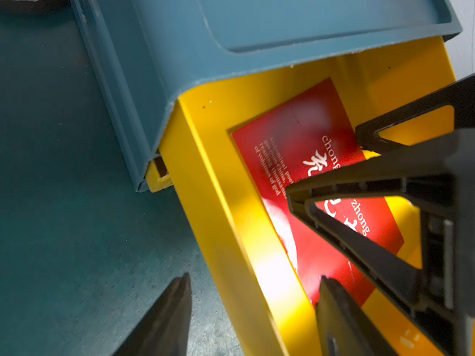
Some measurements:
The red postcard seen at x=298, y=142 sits 10 centimeters from the gripper's fingertips.
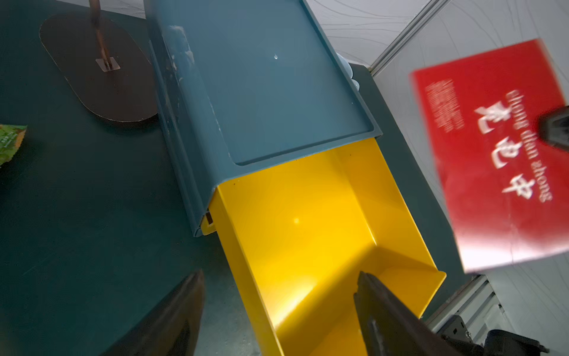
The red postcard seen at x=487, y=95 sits 19 centimeters from the gripper's fingertips.
